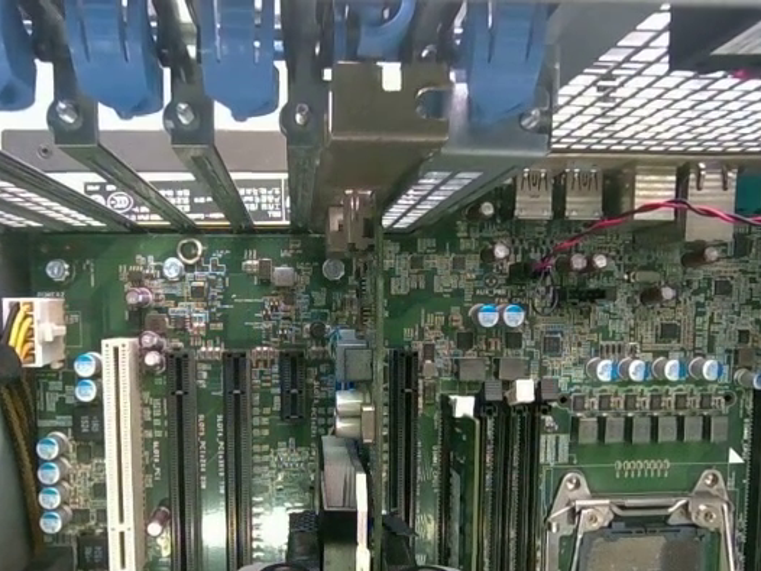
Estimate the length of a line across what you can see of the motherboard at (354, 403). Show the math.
True span: about 27.4 cm
Opposite edges: (36, 381), (751, 432)
Apparent span = sqrt((751 - 36)^2 + (432 - 381)^2) = 717 px
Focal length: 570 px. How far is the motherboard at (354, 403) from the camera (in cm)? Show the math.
Depth = focal length * true span / apparent span = 570 * 27.4 / 717 = 21.8 cm
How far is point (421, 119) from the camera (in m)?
0.099
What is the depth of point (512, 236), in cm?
20.8
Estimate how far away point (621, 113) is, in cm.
13.6
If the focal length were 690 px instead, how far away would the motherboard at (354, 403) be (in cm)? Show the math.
Depth = focal length * true span / apparent span = 690 * 27.4 / 717 = 26.4 cm
